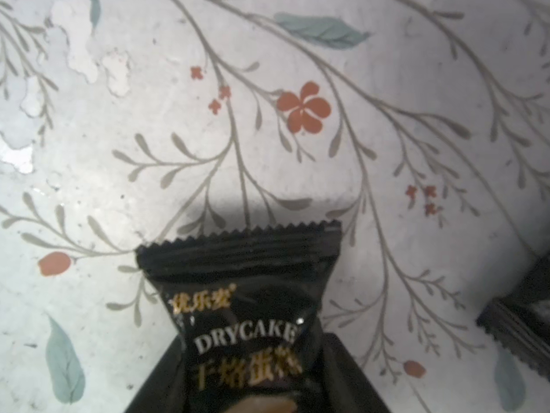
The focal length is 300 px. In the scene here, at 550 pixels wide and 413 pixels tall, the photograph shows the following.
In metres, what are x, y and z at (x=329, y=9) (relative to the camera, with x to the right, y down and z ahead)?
(0.016, -0.055, 0.085)

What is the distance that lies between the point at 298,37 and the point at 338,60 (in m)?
0.01

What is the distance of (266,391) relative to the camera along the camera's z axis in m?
0.08

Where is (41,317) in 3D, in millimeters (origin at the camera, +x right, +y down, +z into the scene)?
(-78, 34, 96)

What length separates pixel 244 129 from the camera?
0.09m

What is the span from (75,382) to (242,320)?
6.8cm

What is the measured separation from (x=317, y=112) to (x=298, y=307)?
0.06 meters

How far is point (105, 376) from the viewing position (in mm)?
102

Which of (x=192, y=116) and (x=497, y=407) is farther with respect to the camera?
(x=497, y=407)

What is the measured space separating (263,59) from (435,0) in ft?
0.18

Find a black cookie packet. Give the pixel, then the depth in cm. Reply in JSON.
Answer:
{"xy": [239, 271], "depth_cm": 8.6}

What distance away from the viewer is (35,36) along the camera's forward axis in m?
0.08

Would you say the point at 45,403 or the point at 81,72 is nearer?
the point at 81,72

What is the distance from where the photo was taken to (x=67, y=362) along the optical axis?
10.0cm

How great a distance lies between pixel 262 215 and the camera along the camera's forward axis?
9.6 cm

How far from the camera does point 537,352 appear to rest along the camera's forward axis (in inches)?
3.96

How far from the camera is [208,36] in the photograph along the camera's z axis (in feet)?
0.27
